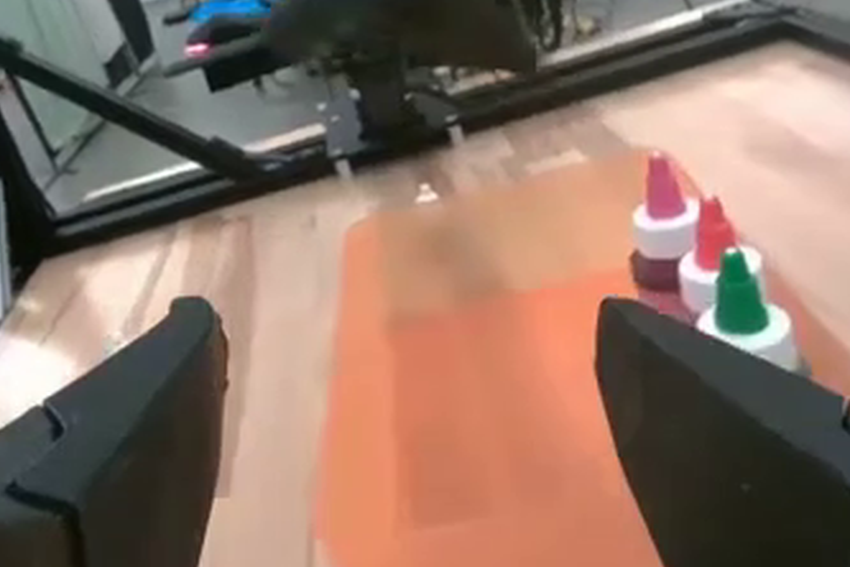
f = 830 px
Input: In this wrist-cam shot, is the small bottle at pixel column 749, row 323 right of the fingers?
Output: Yes.
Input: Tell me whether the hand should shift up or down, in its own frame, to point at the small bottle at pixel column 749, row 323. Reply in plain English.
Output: For pointing at the small bottle at pixel column 749, row 323, the required vertical shift in the gripper's frame is down.
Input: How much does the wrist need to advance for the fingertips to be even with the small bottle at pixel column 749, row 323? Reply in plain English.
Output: Measured along the approach axis, the fingertips are short of the small bottle at pixel column 749, row 323 by 119 mm.
